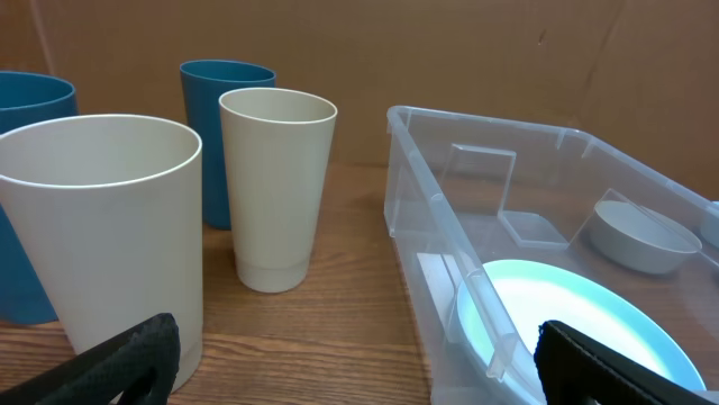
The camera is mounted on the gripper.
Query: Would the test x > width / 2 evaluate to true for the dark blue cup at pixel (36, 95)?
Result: no
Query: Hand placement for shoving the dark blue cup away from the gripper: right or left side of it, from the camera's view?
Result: right
